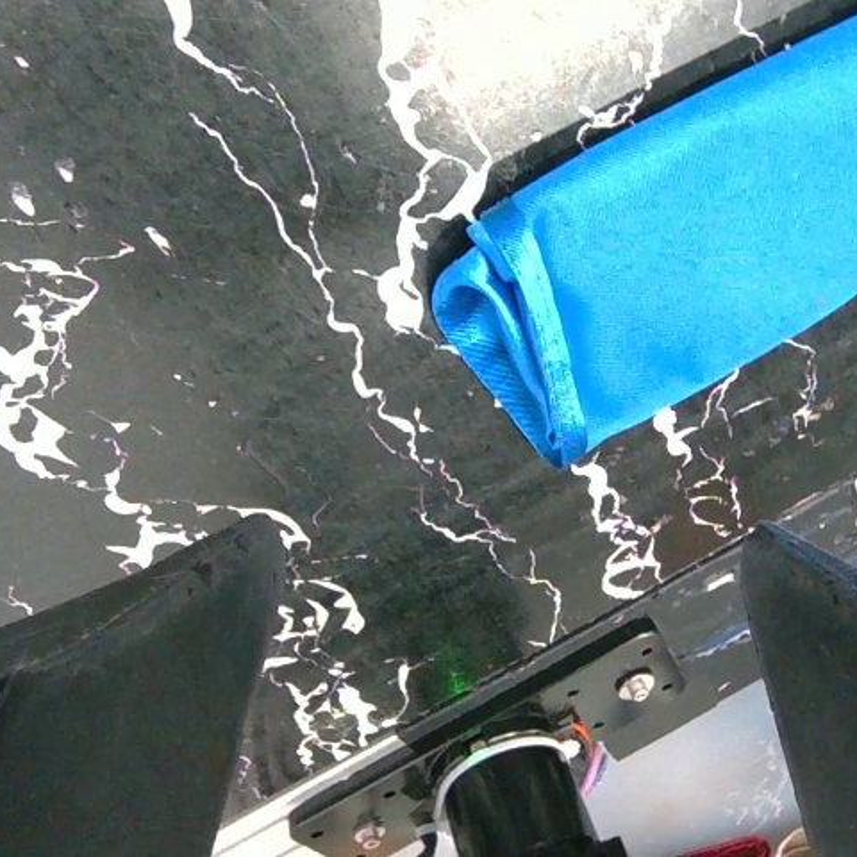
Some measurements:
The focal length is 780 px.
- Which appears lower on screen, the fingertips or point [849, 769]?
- Point [849, 769].
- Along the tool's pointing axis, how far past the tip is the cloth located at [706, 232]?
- 10.1 cm forward.
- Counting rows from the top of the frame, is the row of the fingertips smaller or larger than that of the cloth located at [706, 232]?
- Larger.
